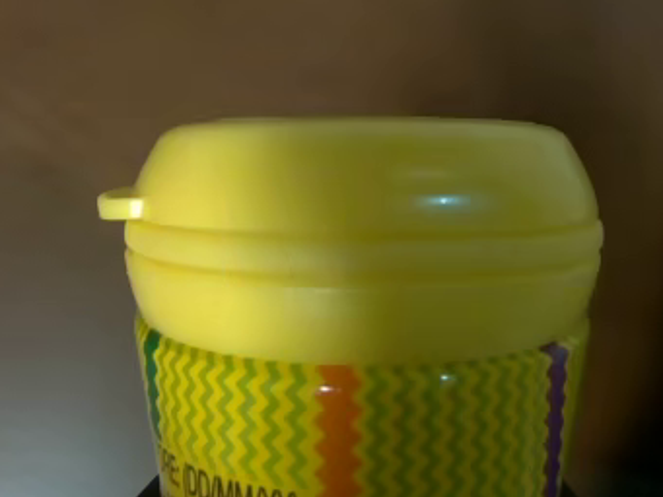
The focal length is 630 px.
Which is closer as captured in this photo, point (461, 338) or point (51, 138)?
point (461, 338)

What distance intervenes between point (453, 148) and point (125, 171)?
230mm

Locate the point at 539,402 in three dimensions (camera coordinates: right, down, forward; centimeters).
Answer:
(2.1, 1.5, 6.1)

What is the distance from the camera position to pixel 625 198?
11.40 inches

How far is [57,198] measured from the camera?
0.858ft

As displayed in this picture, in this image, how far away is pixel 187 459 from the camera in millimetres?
64

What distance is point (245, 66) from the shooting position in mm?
280

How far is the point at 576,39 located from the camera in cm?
30.1

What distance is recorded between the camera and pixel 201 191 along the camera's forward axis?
0.205 ft

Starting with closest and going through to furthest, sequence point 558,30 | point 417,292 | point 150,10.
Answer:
1. point 417,292
2. point 150,10
3. point 558,30

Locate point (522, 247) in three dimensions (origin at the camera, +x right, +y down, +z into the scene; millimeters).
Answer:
(18, 0, 60)

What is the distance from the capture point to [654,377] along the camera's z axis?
0.907ft

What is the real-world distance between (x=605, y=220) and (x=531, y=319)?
25.1 cm

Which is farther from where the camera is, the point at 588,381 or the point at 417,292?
the point at 588,381

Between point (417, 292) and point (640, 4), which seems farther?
point (640, 4)

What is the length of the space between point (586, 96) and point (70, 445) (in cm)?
27.2

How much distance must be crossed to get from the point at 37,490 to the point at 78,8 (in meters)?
0.20

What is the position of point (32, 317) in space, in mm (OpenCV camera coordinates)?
(-119, 27, 253)

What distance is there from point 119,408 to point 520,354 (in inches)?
8.73

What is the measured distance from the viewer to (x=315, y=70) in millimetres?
283

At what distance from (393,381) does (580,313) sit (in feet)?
0.08

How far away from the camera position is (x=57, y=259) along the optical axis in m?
0.26

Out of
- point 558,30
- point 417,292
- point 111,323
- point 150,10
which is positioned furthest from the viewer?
point 558,30
